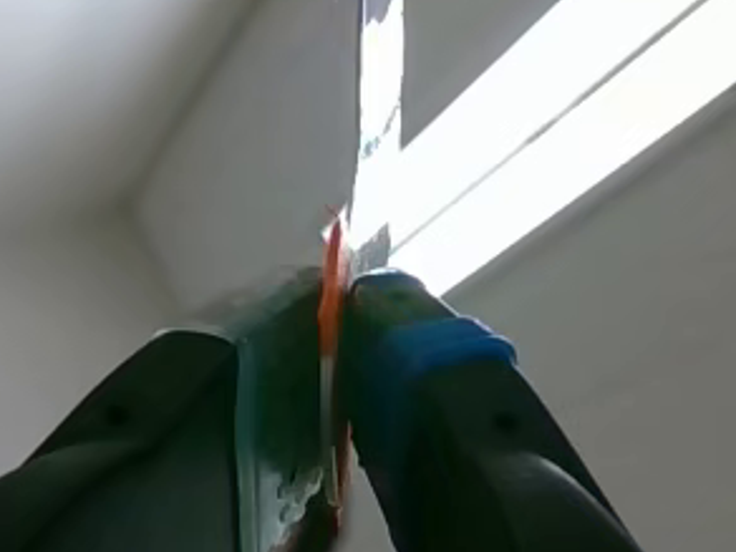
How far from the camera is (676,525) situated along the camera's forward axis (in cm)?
154.7

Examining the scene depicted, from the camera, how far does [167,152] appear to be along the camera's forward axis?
236.8 centimetres

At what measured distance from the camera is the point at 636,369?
4.959 ft

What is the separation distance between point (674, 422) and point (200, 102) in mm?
1252

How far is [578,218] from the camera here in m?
1.501

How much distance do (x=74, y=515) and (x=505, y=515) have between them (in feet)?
0.105

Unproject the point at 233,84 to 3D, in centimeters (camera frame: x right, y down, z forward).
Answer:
(-27.8, -39.9, 207.9)

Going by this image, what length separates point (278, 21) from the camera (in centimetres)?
190.7

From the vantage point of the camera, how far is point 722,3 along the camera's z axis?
4.000 feet

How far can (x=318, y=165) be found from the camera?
1954 millimetres

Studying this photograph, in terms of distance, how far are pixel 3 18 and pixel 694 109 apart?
3.604 ft

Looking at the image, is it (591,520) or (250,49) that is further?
(250,49)

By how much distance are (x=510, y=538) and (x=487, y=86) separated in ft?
5.042

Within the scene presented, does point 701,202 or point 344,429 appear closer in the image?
point 344,429

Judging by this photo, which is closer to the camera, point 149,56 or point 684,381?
point 684,381

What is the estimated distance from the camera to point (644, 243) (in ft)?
4.668

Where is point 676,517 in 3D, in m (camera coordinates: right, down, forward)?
(0.493, 0.387, 1.543)
